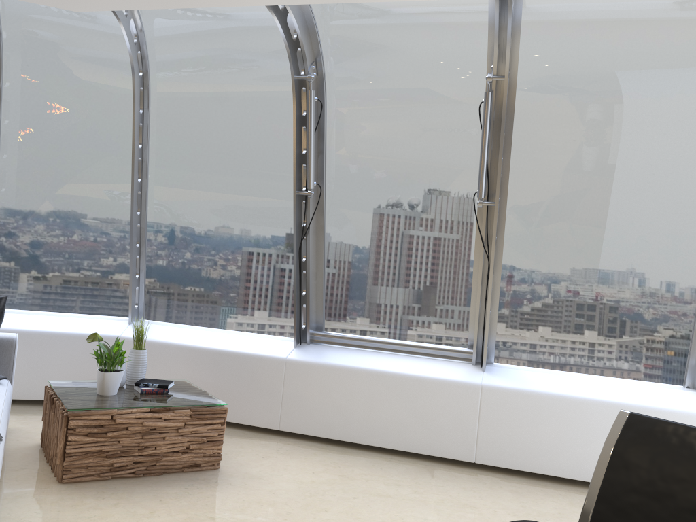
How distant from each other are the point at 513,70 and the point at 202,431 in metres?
3.25

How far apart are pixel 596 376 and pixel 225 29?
3.94m

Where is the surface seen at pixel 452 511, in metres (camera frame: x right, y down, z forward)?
(0.61, 1.47, 3.54)

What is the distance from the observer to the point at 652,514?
1697mm

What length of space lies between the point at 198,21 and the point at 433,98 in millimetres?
1901

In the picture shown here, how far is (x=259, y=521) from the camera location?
3135 mm

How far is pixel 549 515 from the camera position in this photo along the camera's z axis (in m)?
3.63

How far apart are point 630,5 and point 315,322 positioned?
10.8 feet

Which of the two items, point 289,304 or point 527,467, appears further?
point 289,304

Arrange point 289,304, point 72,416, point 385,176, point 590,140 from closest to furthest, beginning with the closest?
point 72,416
point 590,140
point 385,176
point 289,304

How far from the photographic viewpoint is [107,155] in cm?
531

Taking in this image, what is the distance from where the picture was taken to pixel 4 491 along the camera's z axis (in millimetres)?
3209

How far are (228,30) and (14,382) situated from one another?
3.36 metres

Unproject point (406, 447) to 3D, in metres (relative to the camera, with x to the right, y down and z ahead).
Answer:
(0.44, 1.41, 4.54)

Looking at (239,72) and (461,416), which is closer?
(461,416)

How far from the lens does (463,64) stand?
4403 mm

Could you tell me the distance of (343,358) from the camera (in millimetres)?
4832

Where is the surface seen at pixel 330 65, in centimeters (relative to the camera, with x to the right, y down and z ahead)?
(-13, -151, 467)

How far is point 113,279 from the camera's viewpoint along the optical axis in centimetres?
563

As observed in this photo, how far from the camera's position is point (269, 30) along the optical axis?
15.0ft

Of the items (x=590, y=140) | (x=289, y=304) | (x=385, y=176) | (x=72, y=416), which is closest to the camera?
(x=72, y=416)

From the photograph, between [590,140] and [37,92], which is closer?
[590,140]

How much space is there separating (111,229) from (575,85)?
4.07 meters
